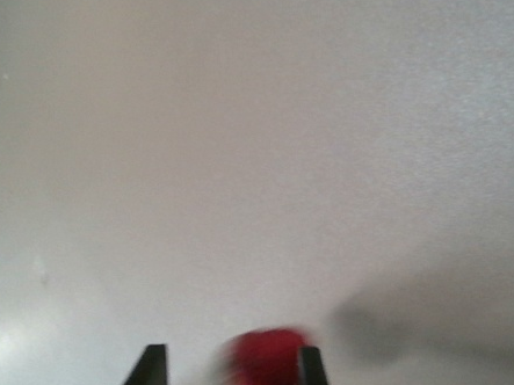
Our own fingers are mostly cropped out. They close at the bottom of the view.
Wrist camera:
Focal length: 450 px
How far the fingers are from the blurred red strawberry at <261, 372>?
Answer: 0.5in
